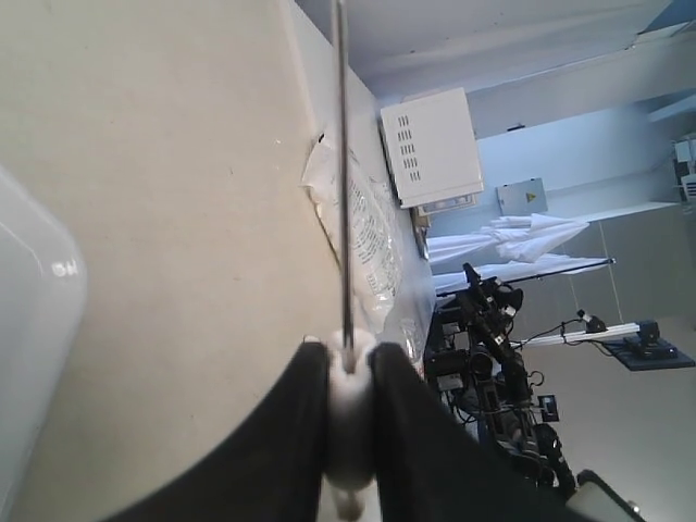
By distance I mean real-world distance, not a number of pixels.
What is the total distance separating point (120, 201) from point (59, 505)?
0.16 m

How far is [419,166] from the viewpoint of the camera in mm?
1501

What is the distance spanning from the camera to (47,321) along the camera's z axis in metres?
0.24

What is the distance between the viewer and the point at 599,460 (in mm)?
4102

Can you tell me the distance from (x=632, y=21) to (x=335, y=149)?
1603mm

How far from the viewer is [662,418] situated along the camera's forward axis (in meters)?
4.07

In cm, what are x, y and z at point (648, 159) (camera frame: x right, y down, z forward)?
(282.9, -72.1, 506.7)

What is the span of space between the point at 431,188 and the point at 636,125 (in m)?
4.37

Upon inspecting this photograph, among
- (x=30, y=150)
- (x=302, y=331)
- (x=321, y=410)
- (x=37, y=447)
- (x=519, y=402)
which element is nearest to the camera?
(x=321, y=410)

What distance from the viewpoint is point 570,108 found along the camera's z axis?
436.0 cm

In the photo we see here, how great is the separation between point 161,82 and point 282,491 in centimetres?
39.2

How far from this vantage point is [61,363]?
236 mm

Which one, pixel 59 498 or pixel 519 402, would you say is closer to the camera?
pixel 59 498

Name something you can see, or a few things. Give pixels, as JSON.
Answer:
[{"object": "rod", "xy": [343, 163]}]

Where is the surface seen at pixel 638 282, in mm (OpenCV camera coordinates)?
(2558, 402, 4733)

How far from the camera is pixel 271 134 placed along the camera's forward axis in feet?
2.05

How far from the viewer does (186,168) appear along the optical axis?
407mm

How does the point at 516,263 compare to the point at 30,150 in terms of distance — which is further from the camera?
the point at 516,263
